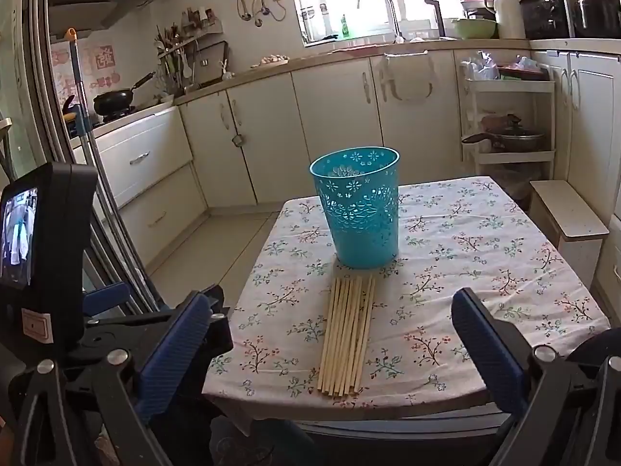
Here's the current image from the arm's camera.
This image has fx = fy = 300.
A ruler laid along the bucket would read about 7.7 in.
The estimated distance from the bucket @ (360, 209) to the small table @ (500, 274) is 8.7 in.
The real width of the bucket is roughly 4.3 in.
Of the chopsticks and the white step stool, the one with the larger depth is the white step stool.
